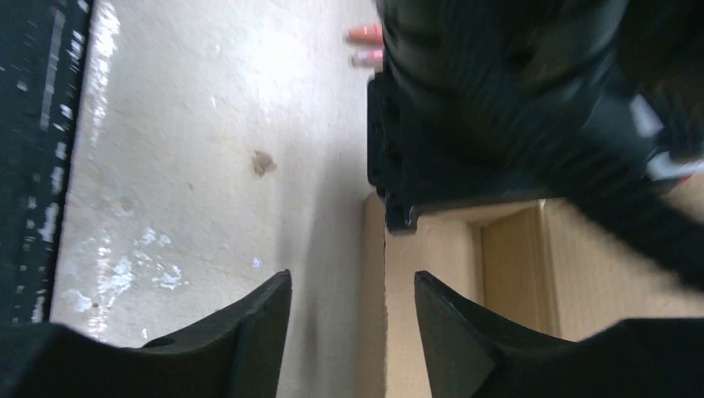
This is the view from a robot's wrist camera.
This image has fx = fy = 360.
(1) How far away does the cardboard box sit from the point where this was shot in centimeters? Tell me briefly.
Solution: The camera sees the cardboard box at a depth of 22.4 cm.
